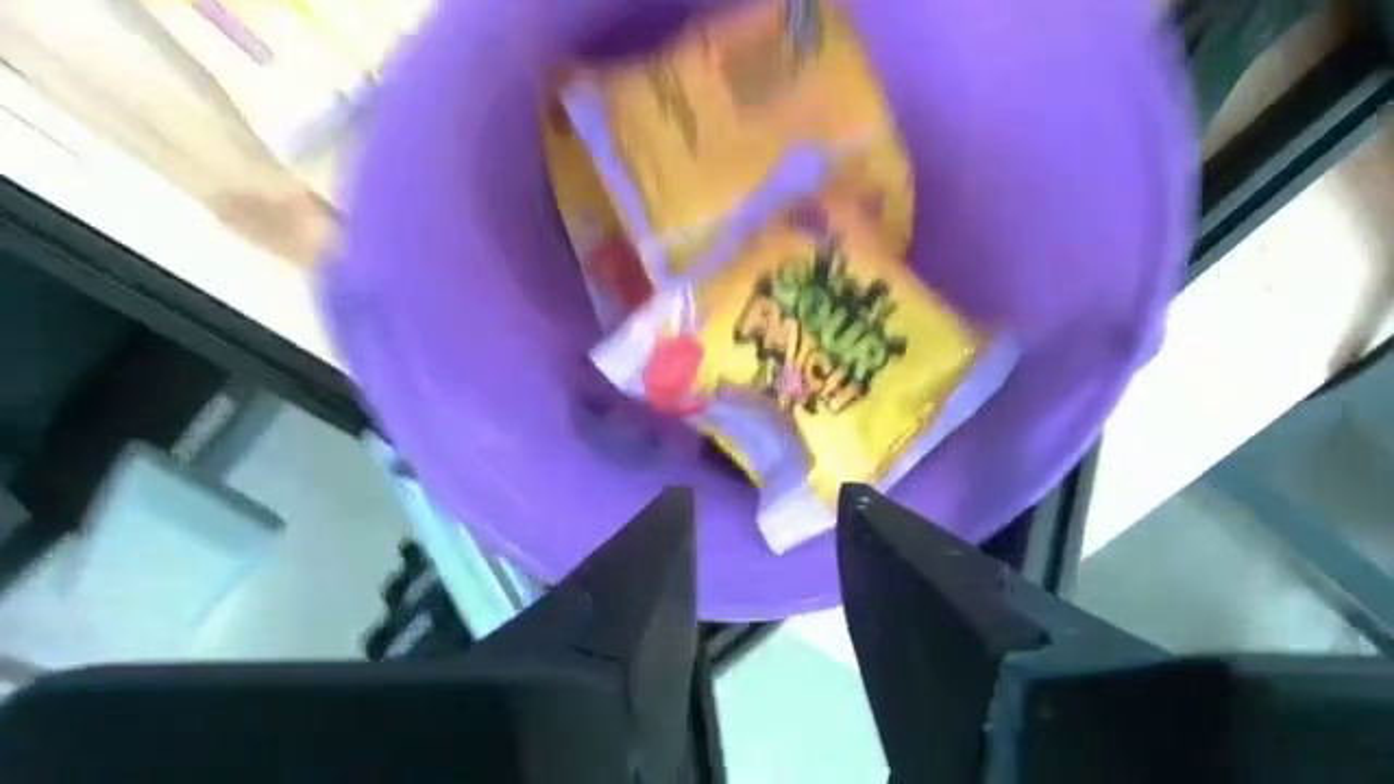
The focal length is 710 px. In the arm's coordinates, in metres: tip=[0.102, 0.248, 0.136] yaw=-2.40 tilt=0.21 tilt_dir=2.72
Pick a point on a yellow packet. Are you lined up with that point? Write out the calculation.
Yellow packet: at (806, 351)
Going straight down, the gripper lands at: (708, 221)
Gap right in the image ≈ 0.016 m
Gap up in the image ≈ -0.002 m
Image right, in the arm's axes = (cos(yaw), sin(yaw)) = (cos(-2.40), sin(-2.40)) = (-0.737, -0.675)
Image up, in the arm's axes = (-sin(yaw), cos(yaw)) = (0.675, -0.737)
Move = gap right · image right + gap up · image up = 0.016 · (-0.737, -0.675) + (-0.002) · (0.675, -0.737) = (-0.013, -0.009) m
Target = tip + move = (0.102, 0.248) + (-0.013, -0.009) = (0.089, 0.239) m
Distance to move = √((-0.013)² + (-0.009)²) = 0.016 m
Lined up (within 0.02 m)? 0.016 < 0.02, so yes
